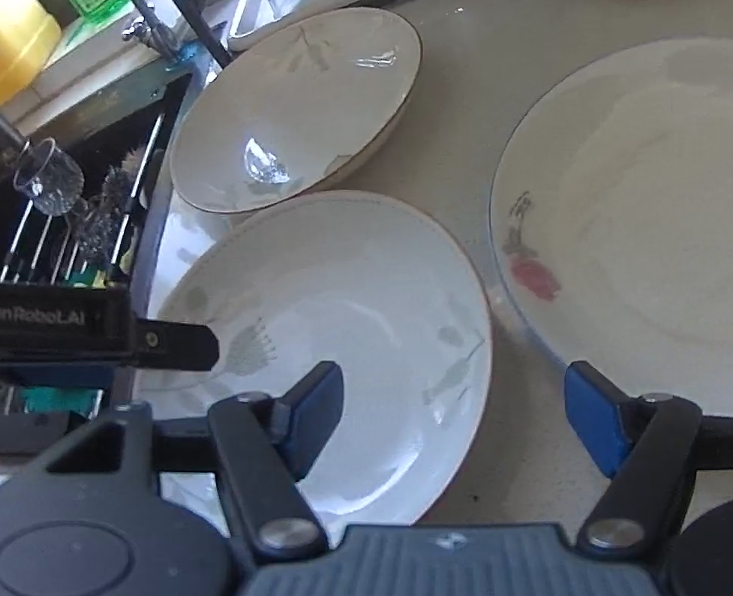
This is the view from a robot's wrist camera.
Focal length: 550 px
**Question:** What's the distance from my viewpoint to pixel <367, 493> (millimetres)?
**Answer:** 227 mm

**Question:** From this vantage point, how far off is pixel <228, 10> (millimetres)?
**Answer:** 537 mm

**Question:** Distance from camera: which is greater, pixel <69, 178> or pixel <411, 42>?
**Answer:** Pixel <69, 178>

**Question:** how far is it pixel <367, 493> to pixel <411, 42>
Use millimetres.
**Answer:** 256 mm

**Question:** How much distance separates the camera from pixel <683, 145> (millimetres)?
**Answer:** 231 mm

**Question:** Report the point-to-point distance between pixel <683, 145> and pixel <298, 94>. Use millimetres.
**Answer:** 264 mm

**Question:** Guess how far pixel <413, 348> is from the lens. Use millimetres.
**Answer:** 244 mm

